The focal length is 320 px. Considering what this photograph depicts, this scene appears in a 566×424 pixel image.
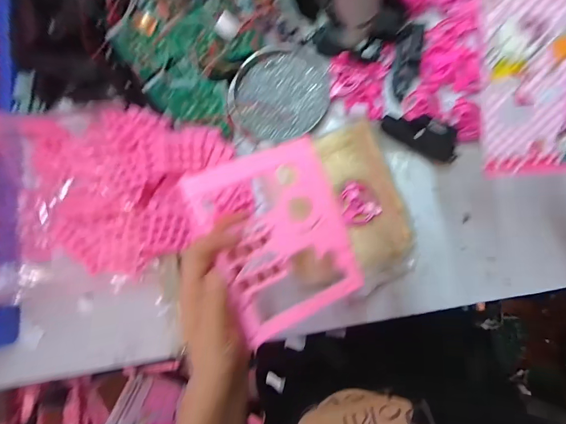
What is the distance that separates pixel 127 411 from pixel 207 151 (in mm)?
568

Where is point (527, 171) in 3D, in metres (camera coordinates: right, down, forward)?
(0.173, -0.028, 0.213)

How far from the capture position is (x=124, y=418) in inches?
26.40

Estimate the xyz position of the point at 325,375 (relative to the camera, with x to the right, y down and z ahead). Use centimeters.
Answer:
(6.1, 22.9, 44.8)

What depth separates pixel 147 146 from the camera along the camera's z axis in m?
0.437

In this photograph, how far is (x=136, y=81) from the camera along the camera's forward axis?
1.596 ft

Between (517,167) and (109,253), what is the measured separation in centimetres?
46.4

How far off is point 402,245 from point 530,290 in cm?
16.2

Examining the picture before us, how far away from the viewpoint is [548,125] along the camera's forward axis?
201 mm

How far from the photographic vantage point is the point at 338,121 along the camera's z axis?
0.430 m

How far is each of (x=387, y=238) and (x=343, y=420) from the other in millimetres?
201

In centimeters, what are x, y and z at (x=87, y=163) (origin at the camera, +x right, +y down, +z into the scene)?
(-24.2, -6.1, 43.6)

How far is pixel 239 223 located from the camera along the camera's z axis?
0.299 m

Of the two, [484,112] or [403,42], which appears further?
[403,42]

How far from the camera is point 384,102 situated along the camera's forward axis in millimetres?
422

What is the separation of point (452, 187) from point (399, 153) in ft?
0.264

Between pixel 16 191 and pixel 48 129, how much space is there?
0.327ft

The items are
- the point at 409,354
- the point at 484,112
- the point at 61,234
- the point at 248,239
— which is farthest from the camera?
the point at 61,234

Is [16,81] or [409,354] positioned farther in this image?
[16,81]

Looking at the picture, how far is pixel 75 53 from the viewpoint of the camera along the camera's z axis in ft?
1.608

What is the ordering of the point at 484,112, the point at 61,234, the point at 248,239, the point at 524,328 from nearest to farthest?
the point at 484,112, the point at 248,239, the point at 61,234, the point at 524,328

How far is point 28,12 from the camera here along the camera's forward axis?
0.512 metres

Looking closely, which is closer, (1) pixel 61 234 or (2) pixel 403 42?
(2) pixel 403 42
